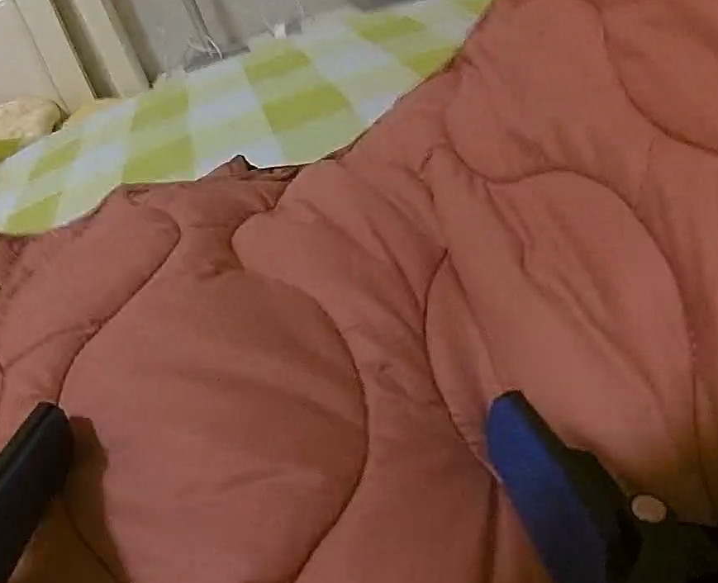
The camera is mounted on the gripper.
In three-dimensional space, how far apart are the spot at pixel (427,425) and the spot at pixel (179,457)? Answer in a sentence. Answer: The spot at pixel (427,425) and the spot at pixel (179,457) sit about 2.1 inches from each other.
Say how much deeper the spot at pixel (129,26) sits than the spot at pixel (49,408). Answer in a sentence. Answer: Compared with the spot at pixel (49,408), the spot at pixel (129,26) is farther from the lens by 35.3 inches.
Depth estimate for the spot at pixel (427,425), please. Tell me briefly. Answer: The depth of the spot at pixel (427,425) is 4.4 inches.
